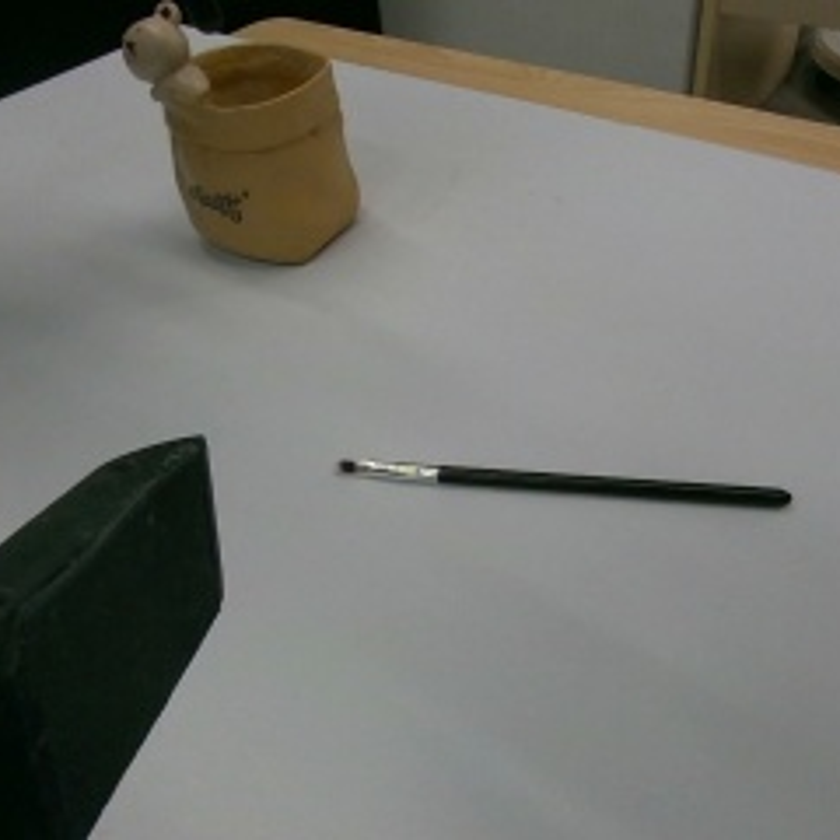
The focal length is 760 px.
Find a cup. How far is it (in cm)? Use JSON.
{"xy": [257, 148], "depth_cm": 31.7}
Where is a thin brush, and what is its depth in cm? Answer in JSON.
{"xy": [568, 477], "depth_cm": 25.2}
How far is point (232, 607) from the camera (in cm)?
23.0
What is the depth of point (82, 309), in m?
0.345
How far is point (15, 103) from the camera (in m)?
0.527
